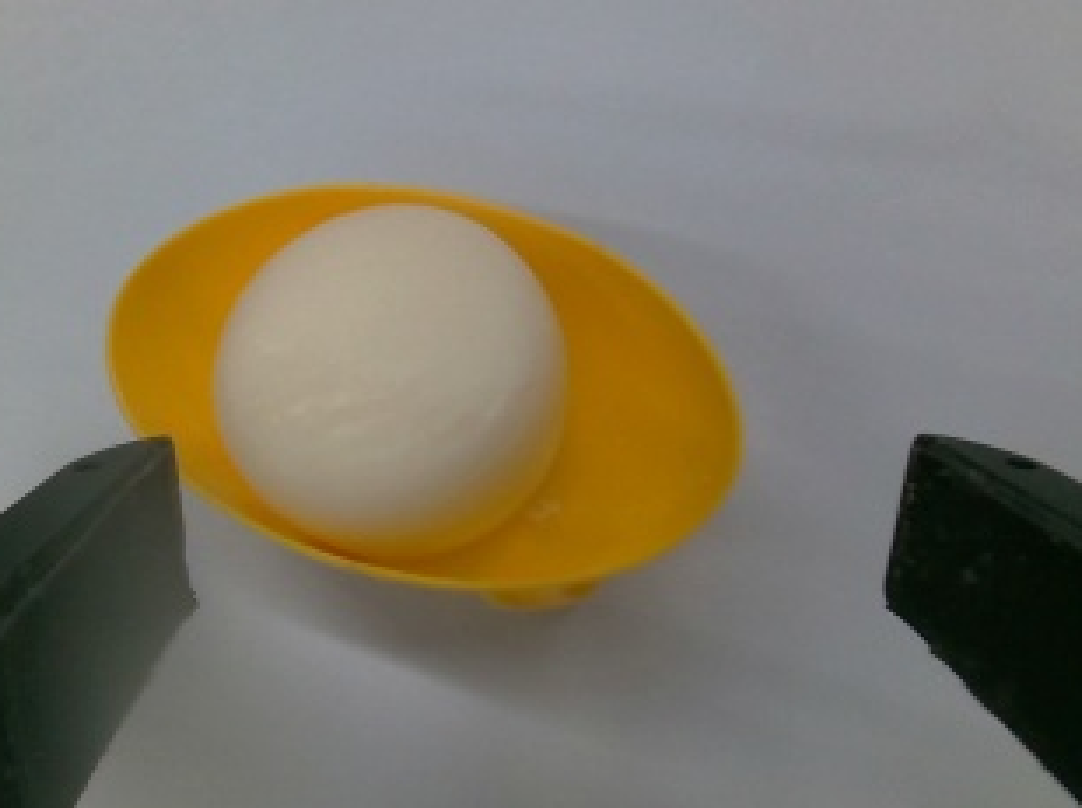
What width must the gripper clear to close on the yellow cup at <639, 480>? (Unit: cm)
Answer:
Close to 7.7cm.
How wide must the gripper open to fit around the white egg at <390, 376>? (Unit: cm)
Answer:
Maybe 6.5cm.
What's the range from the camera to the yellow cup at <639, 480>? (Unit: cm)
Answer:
It's about 14.7cm away.
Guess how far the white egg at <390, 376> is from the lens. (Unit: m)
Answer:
Maybe 0.133m.
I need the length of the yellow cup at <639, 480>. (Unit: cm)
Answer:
Estimated 12.9cm.
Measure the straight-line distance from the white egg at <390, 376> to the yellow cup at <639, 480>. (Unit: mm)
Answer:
Best guess: 52mm.
